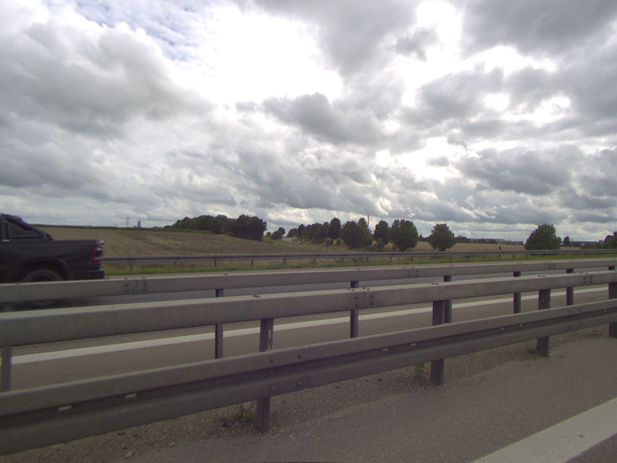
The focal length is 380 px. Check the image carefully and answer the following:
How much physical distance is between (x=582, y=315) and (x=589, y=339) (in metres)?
1.09

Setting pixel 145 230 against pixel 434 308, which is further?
pixel 145 230

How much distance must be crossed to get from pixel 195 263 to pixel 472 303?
670 centimetres

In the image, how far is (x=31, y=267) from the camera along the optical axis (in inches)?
311

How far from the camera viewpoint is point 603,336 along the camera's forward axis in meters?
5.84

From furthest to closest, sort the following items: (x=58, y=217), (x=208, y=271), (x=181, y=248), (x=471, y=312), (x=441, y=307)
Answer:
(x=181, y=248)
(x=58, y=217)
(x=471, y=312)
(x=441, y=307)
(x=208, y=271)

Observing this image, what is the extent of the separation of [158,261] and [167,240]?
1.87ft

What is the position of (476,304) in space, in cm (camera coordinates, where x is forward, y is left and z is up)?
(838, -369, -154)

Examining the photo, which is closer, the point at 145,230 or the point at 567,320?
the point at 567,320

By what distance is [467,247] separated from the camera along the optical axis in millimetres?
29379

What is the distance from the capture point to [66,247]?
8.34m

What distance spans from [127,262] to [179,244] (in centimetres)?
129

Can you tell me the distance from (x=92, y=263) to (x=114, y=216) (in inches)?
48.3

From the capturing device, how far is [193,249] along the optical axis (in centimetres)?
976

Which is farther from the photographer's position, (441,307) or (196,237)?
(196,237)

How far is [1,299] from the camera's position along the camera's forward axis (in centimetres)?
344

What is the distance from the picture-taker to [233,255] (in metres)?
19.6

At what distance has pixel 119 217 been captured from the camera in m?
9.10

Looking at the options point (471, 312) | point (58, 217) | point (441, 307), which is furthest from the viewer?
point (58, 217)

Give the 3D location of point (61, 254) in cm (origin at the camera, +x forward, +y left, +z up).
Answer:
(818, 536, -48)

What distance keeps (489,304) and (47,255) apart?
962 centimetres

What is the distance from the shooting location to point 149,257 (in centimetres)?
942

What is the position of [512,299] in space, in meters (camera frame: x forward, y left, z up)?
(7.55, -4.03, -1.30)
